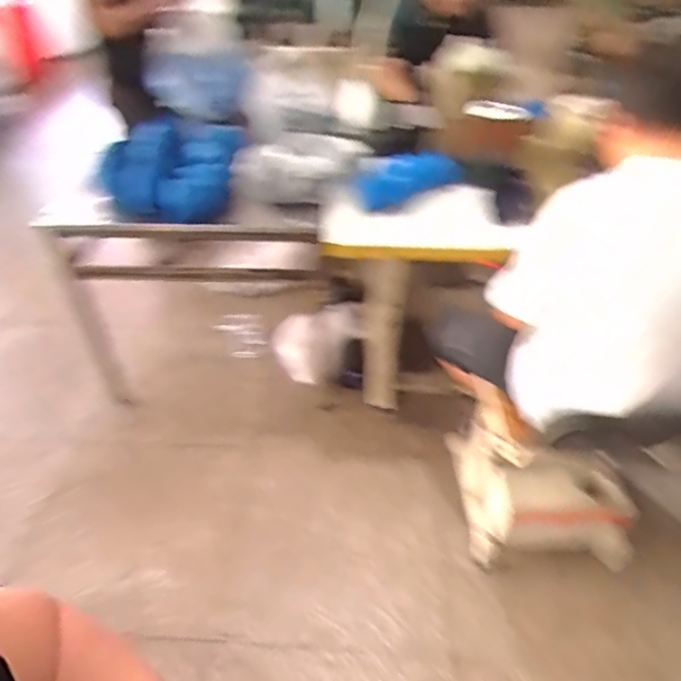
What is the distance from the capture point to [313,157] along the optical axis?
1.532 m

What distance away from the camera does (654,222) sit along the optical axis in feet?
3.264

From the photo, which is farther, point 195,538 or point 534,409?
point 195,538

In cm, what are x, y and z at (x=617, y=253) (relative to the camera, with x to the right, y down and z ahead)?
(54.2, -17.0, 105.1)

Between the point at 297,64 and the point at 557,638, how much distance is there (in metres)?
2.120

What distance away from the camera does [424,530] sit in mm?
1610

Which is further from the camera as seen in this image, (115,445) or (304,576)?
(115,445)

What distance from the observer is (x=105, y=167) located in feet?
5.169

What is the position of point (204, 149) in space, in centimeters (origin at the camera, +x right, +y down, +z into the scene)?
(-40.0, -56.4, 158.3)

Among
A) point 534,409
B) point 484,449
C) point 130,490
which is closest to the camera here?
point 534,409

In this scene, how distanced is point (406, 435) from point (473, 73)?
145.1 cm

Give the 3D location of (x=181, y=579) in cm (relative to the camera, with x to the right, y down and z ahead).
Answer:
(-46.1, 69.4, 155.9)

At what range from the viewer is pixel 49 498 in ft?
5.716

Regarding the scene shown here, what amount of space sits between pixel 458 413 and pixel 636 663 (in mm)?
842

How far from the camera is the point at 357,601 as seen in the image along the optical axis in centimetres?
146.5

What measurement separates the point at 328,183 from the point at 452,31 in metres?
0.911

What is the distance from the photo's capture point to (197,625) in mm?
1457

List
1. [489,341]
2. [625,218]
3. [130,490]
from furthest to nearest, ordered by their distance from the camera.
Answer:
[130,490], [489,341], [625,218]

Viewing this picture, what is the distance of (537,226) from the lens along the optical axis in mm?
1146

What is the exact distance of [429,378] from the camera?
1924mm

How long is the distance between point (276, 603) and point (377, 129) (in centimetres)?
150.8

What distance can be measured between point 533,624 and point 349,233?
1.167 metres

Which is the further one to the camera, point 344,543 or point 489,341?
point 344,543
